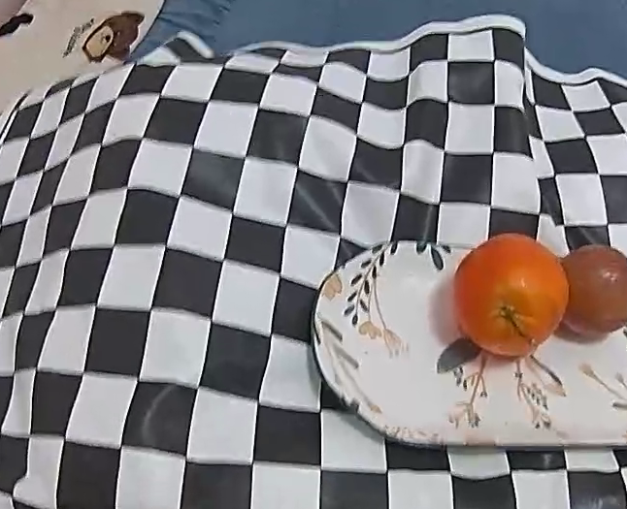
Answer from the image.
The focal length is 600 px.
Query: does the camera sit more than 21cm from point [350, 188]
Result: Yep
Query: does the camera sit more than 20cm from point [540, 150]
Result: Yep
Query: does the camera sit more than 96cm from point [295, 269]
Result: Nope
